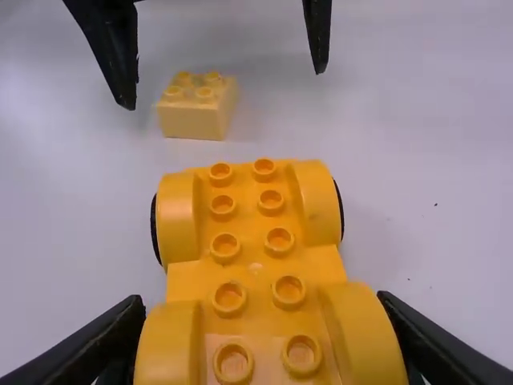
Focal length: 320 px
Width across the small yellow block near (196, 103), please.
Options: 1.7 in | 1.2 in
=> 1.7 in
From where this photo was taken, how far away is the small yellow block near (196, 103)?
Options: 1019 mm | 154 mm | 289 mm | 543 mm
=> 154 mm
